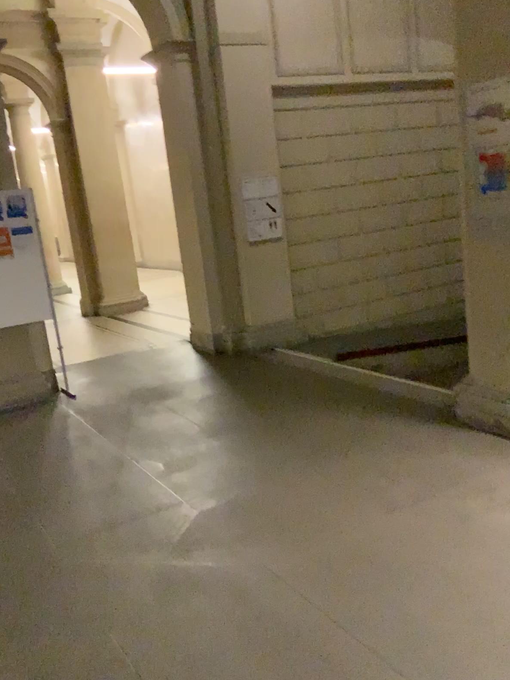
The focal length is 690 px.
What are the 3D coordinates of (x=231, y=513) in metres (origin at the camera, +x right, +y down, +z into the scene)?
(-0.12, 0.92, 3.63)

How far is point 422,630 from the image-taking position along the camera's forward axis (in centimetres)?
250

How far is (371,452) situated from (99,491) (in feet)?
5.48

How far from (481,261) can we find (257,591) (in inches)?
98.3

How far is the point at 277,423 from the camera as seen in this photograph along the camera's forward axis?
492 cm

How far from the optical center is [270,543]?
10.7ft

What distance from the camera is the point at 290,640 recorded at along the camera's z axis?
2.53 metres

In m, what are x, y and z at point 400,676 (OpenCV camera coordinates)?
(0.48, 1.11, 2.28)

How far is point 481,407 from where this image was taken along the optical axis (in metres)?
4.44

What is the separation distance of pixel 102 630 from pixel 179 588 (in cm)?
38

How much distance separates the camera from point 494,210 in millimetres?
4065

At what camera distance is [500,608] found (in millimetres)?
2592

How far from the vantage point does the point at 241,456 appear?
174 inches

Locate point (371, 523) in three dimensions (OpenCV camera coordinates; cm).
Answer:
(56, 89, 334)

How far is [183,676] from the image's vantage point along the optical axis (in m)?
2.40
